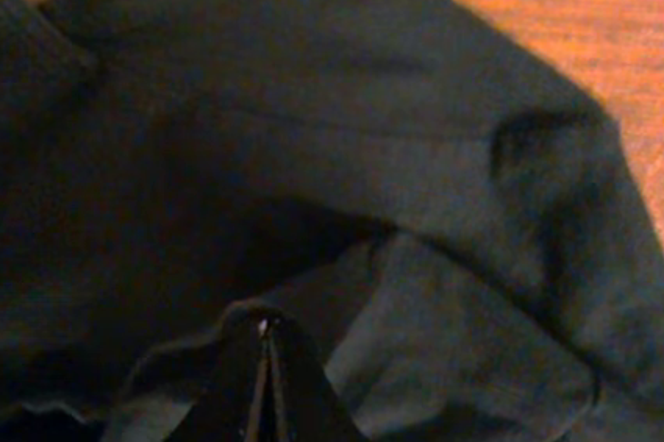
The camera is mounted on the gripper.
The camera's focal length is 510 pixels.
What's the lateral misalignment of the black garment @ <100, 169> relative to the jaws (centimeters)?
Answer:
Left by 5.2 cm.
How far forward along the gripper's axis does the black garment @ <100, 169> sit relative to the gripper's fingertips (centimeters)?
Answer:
7.1 cm.
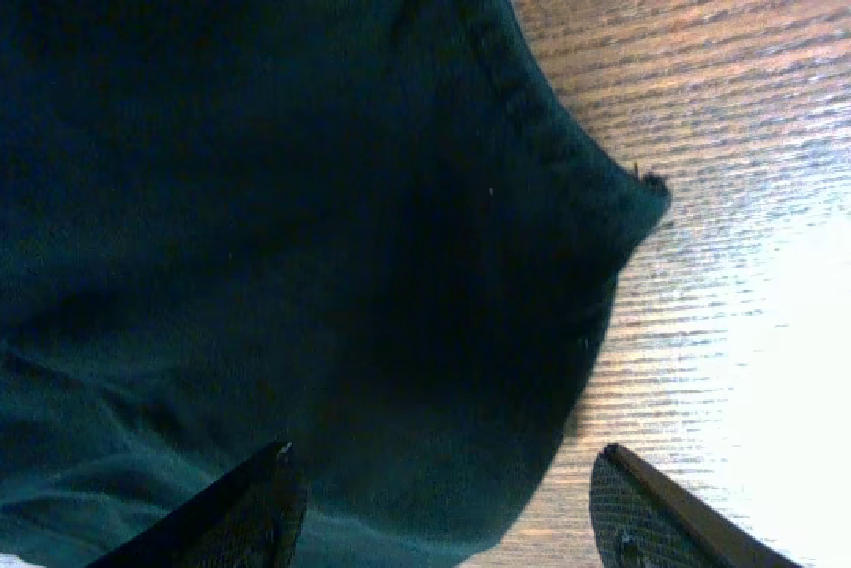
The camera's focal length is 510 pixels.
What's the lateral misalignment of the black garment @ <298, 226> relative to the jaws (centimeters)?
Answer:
Left by 2.8 cm.
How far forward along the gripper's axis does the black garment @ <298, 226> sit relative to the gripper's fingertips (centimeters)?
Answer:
2.2 cm.
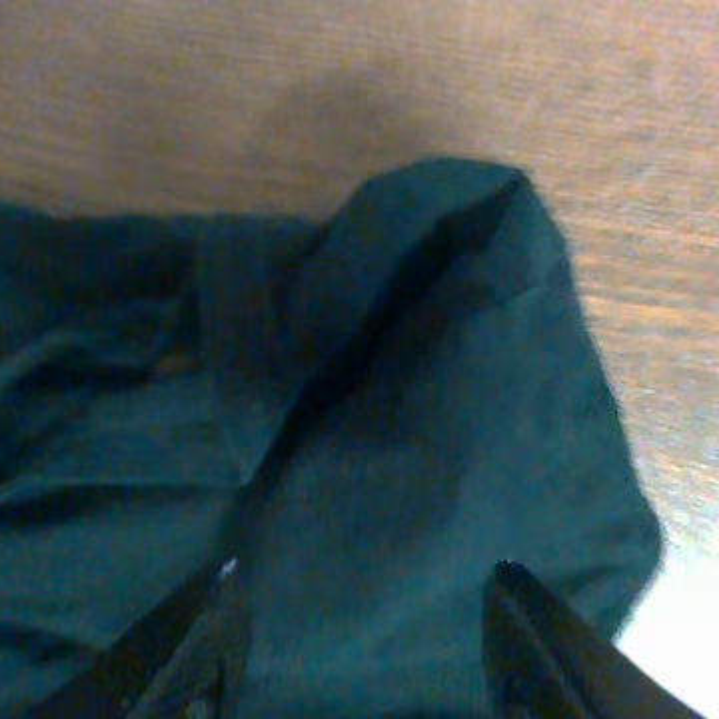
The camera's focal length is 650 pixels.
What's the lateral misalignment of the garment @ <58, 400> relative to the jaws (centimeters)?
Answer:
Left by 8.0 cm.
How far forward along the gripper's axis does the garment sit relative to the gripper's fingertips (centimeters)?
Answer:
7.8 cm.
